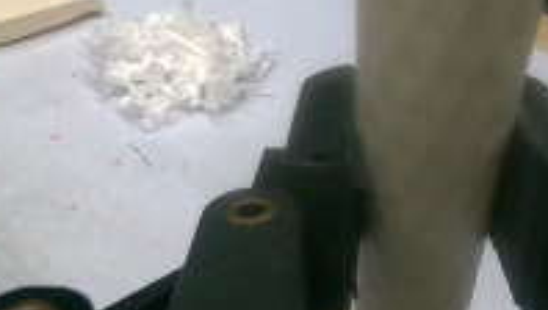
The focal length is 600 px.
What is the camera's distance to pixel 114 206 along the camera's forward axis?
325 millimetres

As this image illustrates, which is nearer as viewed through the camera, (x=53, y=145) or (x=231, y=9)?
(x=53, y=145)

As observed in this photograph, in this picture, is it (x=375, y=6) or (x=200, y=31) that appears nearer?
(x=375, y=6)

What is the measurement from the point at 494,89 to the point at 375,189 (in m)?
0.025

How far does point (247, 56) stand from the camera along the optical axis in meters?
0.408

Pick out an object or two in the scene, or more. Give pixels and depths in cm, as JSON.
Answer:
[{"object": "brush handle", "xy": [463, 45], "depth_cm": 7.0}]

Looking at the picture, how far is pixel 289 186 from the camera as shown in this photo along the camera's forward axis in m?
0.080

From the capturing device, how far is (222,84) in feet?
1.291

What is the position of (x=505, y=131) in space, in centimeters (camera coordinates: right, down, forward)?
(3.3, -0.3, 8.2)

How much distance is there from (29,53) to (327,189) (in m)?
0.396

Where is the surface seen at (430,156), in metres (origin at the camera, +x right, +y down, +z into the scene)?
(0.022, 0.000, 0.082)

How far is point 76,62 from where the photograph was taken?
422 mm

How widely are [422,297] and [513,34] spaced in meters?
0.052

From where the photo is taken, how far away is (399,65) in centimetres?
7.5

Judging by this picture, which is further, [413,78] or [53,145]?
[53,145]

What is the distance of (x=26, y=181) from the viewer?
1.107ft

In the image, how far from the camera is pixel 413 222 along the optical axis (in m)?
0.091

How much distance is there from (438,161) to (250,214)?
1.07 inches
